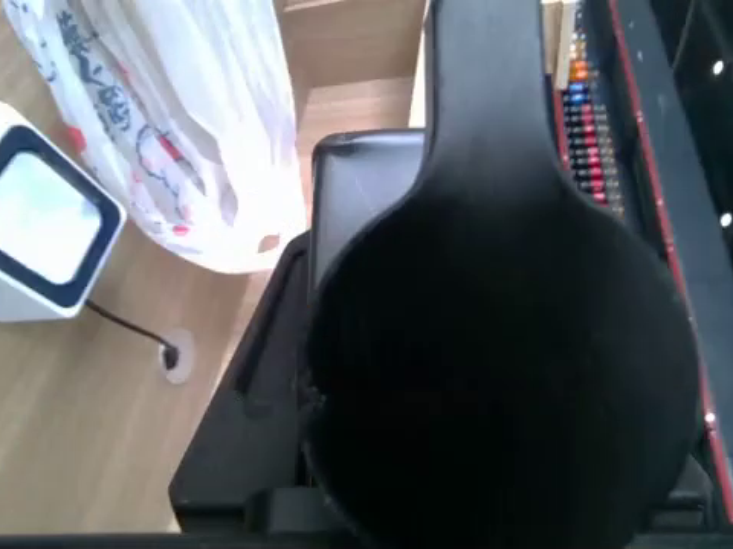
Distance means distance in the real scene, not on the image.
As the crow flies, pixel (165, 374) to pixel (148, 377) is 0.024 m.
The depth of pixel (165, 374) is 0.514 m.
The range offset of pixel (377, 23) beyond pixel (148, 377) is 0.257 m.
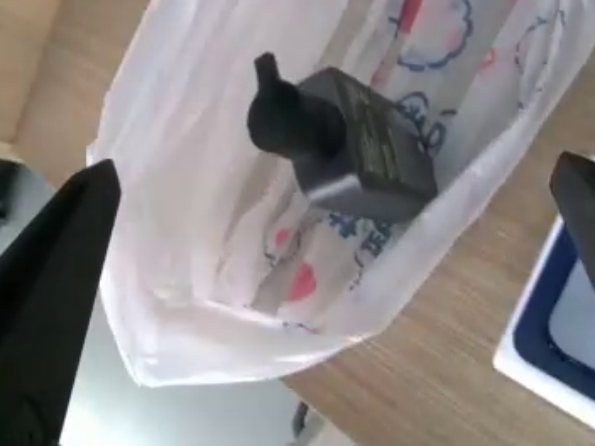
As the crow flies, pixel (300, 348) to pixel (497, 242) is 0.121 m.
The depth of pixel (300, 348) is 0.291 m.
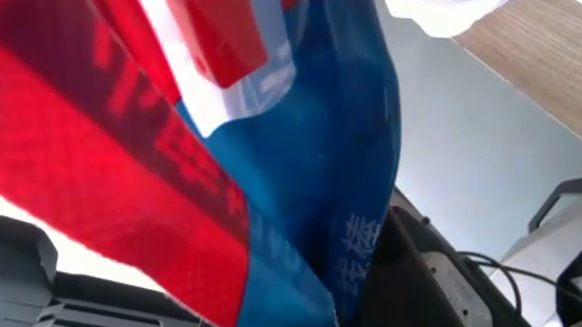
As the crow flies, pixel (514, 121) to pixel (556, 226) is 0.296 m.
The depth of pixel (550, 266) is 1.135 m.
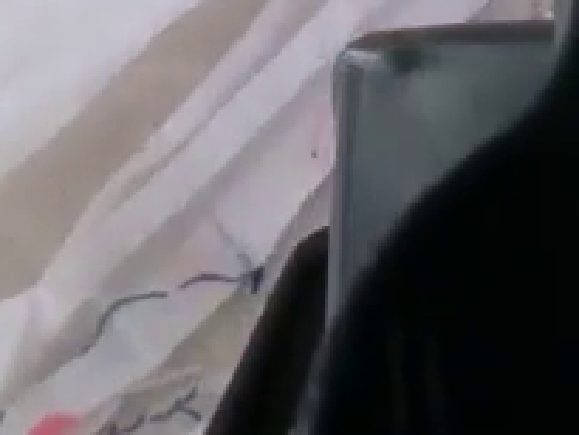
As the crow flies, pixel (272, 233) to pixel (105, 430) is 0.051 m.
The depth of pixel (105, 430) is 0.187 m.
